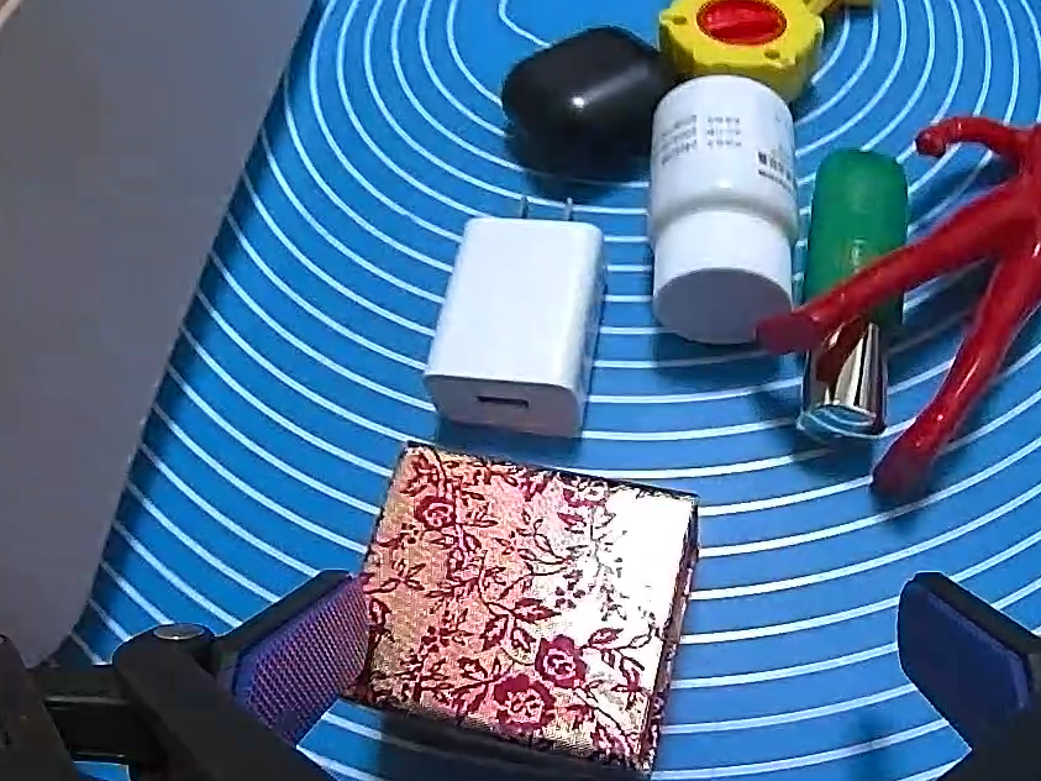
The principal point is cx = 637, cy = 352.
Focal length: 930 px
**Tell me the x, y and z of the white bottle as seen from the camera, in m, with x right, y down, z forward.**
(0.019, -0.057, 0.215)

